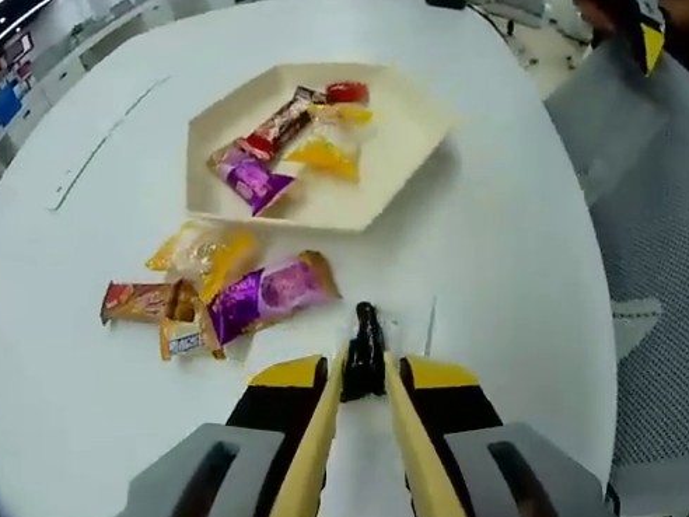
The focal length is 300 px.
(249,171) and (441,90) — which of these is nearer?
(249,171)

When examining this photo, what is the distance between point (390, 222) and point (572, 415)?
7.12 inches

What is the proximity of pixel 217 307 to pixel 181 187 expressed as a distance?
0.137 meters

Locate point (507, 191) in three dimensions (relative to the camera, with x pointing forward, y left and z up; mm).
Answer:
(202, -127, 51)

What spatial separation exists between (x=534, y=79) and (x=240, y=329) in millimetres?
2477

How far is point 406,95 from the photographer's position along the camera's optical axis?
0.746ft

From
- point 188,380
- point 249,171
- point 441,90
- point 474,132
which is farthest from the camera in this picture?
point 441,90

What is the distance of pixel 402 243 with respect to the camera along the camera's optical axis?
0.619ft

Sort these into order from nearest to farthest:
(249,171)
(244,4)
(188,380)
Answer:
(188,380)
(249,171)
(244,4)

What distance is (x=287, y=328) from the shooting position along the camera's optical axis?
0.168m

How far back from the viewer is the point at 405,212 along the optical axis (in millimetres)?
199

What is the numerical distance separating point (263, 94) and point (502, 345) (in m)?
0.298

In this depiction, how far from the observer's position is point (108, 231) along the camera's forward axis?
21.3 cm

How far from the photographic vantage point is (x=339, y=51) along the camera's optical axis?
33.2 centimetres

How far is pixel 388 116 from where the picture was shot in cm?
24.1

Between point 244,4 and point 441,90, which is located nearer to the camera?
point 441,90

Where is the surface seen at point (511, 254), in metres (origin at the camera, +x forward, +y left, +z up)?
(0.178, -0.113, 0.001)

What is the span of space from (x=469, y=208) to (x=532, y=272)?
6.5 centimetres

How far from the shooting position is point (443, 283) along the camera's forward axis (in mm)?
174

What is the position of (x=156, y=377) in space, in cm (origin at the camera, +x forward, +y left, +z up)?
(15.5, 12.3, -8.1)

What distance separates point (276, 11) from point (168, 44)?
27.7cm

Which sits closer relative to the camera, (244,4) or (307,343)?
(307,343)

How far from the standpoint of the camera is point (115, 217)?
0.220 m
